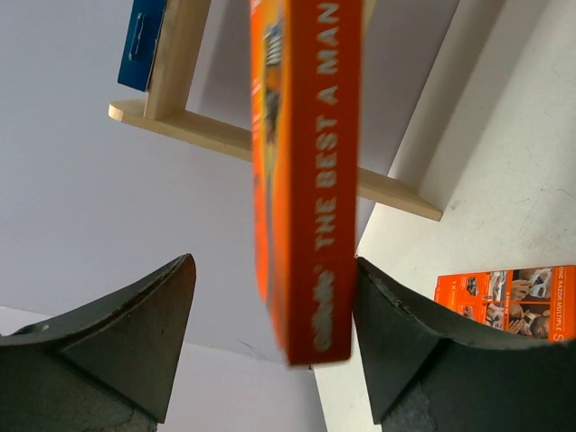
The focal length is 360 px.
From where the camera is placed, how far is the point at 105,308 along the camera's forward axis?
0.09 metres

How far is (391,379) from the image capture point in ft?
0.30

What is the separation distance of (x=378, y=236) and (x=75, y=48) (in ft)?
2.13

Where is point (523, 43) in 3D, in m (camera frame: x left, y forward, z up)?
(-0.299, 0.451, 0.219)

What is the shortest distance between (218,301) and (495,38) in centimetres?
70.2

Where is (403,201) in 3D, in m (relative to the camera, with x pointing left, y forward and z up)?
(-0.163, 0.501, 0.020)

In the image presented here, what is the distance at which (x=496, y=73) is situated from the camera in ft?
1.58

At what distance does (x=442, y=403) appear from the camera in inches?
2.57

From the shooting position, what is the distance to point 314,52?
4.64 inches

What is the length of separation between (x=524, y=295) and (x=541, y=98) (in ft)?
0.75

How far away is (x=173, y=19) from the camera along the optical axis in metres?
0.40

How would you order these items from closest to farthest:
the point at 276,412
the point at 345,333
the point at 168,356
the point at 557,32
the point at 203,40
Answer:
the point at 168,356 → the point at 345,333 → the point at 557,32 → the point at 203,40 → the point at 276,412

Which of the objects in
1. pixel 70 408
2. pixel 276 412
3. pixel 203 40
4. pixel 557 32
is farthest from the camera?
pixel 276 412

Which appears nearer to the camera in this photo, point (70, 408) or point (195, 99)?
point (70, 408)

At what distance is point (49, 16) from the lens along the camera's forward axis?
1.974 feet

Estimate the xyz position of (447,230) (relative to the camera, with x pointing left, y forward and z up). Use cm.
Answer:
(-21.9, 48.9, -2.1)

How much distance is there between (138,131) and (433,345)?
2.314ft

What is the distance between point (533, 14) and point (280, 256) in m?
0.52

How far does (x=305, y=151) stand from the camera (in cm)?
12.4

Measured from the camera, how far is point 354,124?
0.12 m

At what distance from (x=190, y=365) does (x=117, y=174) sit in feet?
1.41

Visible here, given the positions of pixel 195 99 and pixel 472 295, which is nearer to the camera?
pixel 472 295

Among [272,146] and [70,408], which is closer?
[70,408]
